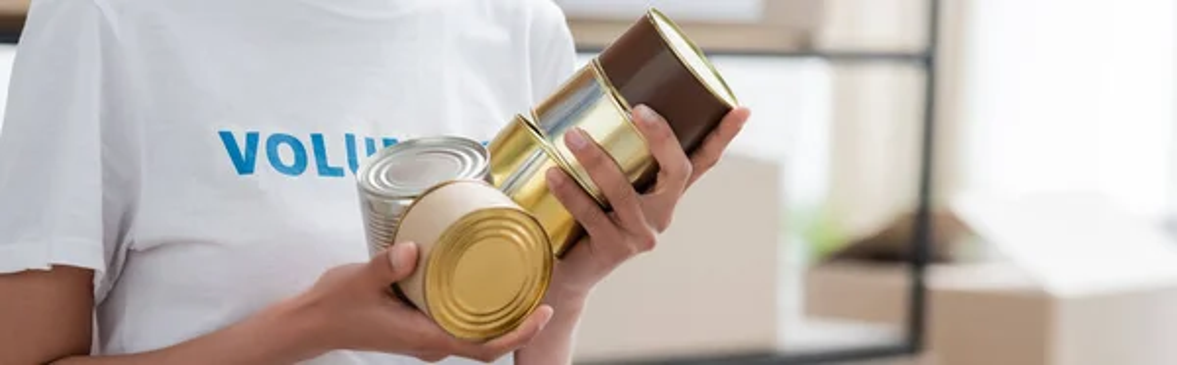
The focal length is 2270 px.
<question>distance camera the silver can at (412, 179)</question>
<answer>Depth: 128 cm.</answer>
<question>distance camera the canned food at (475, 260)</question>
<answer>Depth: 122 cm.</answer>
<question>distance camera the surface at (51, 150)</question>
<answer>Depth: 132 cm.</answer>
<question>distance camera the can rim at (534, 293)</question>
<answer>Depth: 125 cm.</answer>
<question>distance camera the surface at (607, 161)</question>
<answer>Depth: 129 cm.</answer>
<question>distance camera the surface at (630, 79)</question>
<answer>Depth: 131 cm.</answer>
